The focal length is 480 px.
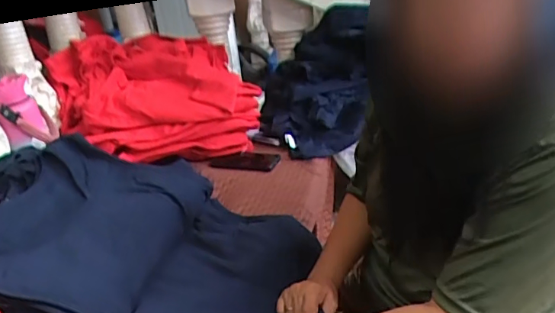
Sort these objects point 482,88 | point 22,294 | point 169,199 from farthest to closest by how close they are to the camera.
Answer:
point 169,199
point 482,88
point 22,294

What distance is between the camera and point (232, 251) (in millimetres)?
815

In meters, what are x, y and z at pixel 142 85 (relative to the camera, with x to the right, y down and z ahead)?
(-0.351, -0.185, 1.240)

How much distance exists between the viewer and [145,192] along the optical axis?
2.901ft

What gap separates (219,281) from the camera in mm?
731

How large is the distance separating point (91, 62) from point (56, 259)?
2.379 feet

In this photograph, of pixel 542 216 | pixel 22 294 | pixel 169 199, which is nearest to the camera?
pixel 542 216

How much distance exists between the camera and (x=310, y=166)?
1.115 m

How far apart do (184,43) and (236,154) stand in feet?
1.247

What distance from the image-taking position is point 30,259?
65.8cm

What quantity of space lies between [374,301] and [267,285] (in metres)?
0.255

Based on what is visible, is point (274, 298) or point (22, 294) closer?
point (22, 294)

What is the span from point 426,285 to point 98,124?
0.831 m

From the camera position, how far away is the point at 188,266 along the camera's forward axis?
2.554 ft

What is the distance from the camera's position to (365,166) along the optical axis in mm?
809

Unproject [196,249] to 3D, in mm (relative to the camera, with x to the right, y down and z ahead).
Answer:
(-143, 163, 843)

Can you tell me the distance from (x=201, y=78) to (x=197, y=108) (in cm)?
10.2

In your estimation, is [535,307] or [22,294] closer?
[535,307]

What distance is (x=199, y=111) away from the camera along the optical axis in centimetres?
119.2

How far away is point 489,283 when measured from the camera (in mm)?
515

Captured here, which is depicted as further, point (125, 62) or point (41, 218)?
point (125, 62)

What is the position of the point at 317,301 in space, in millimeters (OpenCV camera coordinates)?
(57, 207, 686)

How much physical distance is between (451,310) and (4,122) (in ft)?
3.139
